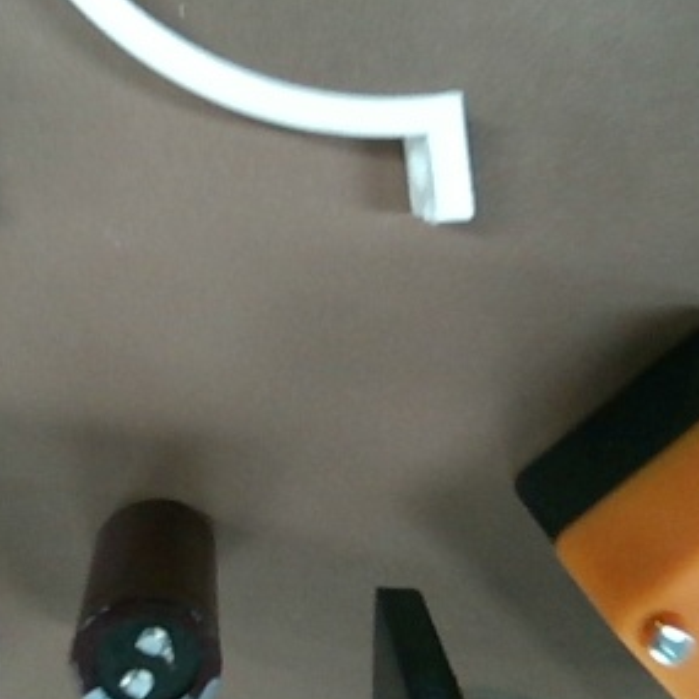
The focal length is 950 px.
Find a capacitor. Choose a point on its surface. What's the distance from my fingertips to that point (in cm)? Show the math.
Where the fingertips would meet: pixel (181, 664), depth: about 16.4 cm
Capacitor: pixel (148, 648), depth: about 18.0 cm
Forward = object depth - fingertip depth = 18.0 - 16.4 = 1.6 cm
Right of the fingertips: about -0.7 cm
Down from the fingertips: about 0.3 cm
Distance = sqrt(forward^2 + right^2 + down^2) = sqrt(1.6^2 + (-0.7)^2 + 0.3^2) = 1.8 cm
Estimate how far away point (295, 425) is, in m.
0.221
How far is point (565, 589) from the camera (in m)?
0.233
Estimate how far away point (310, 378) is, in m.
0.218
